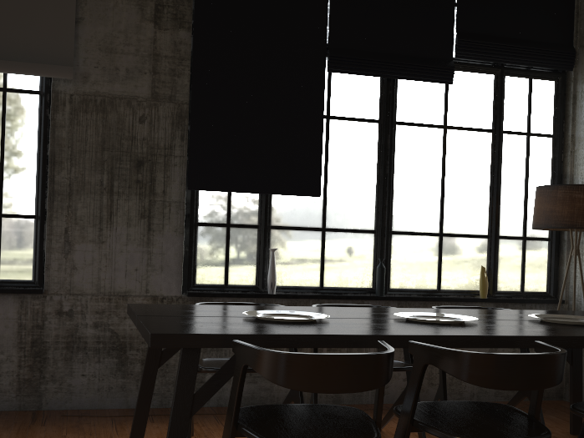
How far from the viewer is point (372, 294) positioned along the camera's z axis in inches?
272

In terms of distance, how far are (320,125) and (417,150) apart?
1.02 m

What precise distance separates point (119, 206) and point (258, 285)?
1.41 meters

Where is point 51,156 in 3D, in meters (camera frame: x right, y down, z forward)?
(-1.98, -0.52, 6.07)

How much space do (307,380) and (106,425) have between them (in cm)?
303

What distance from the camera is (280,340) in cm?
366

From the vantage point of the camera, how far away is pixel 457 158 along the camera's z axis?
23.7 feet

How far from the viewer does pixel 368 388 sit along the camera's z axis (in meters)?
3.23

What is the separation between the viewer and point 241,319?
14.0 ft

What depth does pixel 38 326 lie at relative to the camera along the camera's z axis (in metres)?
6.01

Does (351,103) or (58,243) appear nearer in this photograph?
(58,243)

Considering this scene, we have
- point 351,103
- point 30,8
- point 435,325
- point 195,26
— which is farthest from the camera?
point 351,103

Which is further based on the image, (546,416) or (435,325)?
(546,416)

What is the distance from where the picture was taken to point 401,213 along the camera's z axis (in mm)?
7053

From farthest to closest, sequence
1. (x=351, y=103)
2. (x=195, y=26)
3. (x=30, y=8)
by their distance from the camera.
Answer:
(x=351, y=103), (x=195, y=26), (x=30, y=8)

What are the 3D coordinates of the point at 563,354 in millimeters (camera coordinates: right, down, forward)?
(1282, 644, 3518)

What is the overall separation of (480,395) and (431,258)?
1407mm

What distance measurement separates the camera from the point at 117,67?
6.24 metres

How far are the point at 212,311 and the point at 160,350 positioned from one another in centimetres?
55

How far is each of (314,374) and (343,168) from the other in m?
3.94

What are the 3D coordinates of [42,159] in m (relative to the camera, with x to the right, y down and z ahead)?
(-2.07, -0.49, 6.11)

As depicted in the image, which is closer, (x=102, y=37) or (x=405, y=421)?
(x=405, y=421)

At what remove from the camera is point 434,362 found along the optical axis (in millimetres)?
3540
